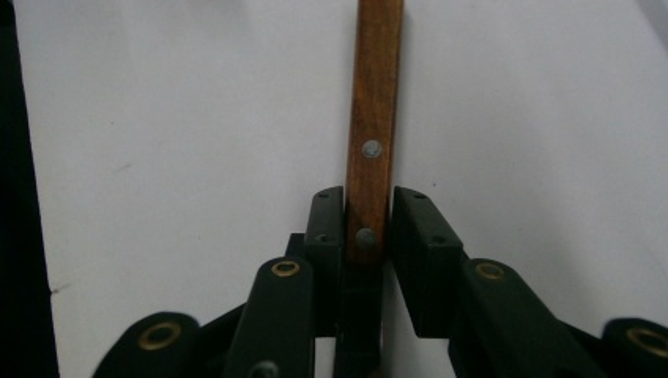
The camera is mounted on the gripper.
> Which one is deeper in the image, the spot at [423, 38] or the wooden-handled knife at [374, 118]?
spot at [423, 38]
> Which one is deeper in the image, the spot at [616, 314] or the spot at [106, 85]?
spot at [106, 85]
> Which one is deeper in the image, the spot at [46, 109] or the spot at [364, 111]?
spot at [46, 109]
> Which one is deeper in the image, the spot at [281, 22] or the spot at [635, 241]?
spot at [281, 22]
